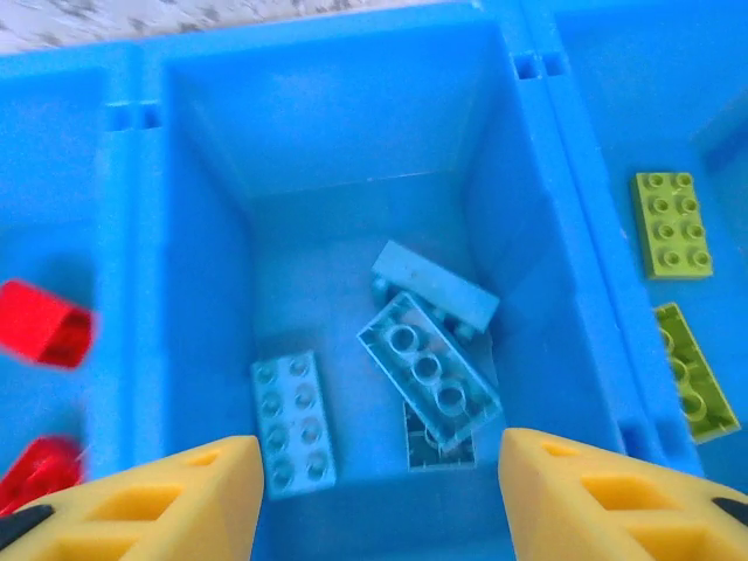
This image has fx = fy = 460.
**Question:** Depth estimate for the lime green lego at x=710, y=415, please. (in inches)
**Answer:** It's about 8.5 in away.

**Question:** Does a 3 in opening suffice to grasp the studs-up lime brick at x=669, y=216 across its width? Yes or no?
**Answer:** Yes

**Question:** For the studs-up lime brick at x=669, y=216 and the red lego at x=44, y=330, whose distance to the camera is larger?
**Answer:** The studs-up lime brick sits farther back.

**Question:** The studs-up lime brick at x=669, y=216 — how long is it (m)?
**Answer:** About 0.062 m, I think.

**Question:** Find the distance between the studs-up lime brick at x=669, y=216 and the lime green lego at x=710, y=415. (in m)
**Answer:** Just about 0.110 m.

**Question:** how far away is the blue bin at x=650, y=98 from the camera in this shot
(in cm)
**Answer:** 23.2 cm from the camera.

